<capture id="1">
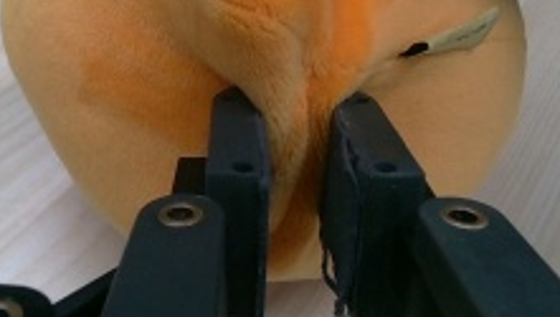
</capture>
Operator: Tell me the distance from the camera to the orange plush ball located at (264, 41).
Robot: 8.4 centimeters
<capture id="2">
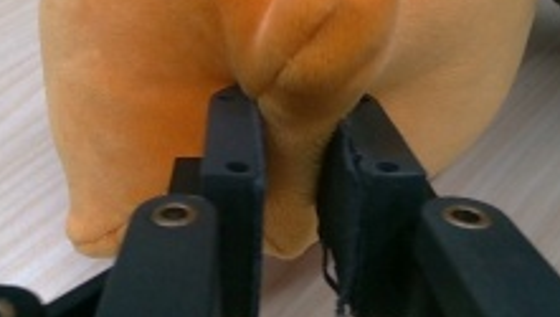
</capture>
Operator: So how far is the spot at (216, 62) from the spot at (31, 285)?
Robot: 11.0 centimeters
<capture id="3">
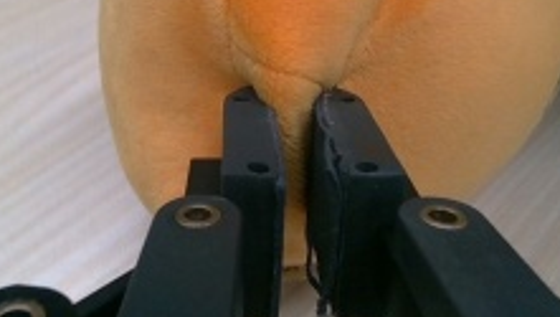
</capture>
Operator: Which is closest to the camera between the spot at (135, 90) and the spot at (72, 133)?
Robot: The spot at (135, 90)
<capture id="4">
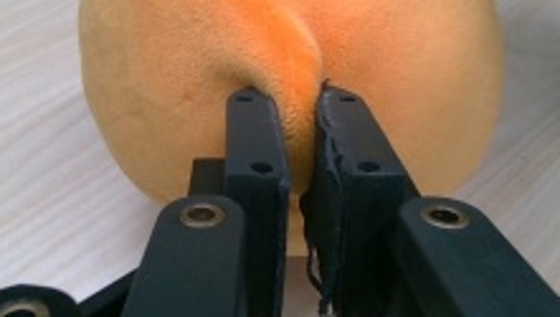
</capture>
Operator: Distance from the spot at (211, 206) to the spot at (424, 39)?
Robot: 5.5 centimeters
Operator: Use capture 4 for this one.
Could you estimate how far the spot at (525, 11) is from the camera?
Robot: 28.9 centimeters
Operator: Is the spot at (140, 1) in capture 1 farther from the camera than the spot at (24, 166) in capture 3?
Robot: No
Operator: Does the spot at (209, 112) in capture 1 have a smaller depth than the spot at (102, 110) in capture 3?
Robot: Yes
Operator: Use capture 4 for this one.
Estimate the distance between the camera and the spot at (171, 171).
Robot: 11.1 centimeters
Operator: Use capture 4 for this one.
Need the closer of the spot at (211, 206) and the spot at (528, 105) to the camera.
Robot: The spot at (211, 206)
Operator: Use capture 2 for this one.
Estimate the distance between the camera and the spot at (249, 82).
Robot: 9.1 centimeters
